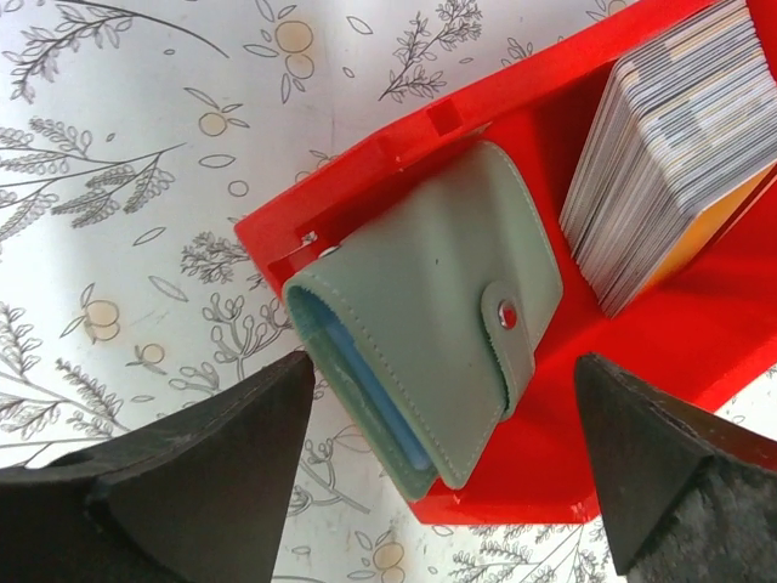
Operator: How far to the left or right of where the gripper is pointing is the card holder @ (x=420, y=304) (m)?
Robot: 0.006 meters left.
